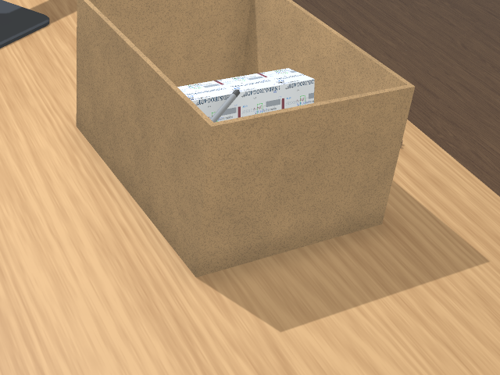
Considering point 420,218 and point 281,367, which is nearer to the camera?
point 281,367

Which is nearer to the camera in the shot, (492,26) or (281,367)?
(281,367)

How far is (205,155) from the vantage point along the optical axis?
1.029 metres

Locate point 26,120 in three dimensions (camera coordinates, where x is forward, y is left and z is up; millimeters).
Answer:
(1394, 349, 104)

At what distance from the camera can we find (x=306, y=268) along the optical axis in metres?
1.164

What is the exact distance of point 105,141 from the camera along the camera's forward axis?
1.301 metres

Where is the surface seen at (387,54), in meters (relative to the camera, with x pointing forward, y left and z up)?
(3.929, -0.608, 0.587)

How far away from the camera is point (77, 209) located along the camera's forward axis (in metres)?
1.215

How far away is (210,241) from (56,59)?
0.632m

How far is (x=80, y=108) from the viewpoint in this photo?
1365mm

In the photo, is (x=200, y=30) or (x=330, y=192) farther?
(x=200, y=30)

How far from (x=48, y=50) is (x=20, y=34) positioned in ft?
0.222

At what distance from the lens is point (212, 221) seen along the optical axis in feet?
3.560

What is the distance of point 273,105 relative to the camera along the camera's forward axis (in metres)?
1.215

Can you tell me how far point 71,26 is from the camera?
1.702 m

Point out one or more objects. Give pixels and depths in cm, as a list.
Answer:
- pen (225,105): 115.5 cm

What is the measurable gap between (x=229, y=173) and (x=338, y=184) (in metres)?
0.182

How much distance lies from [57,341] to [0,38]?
0.777m
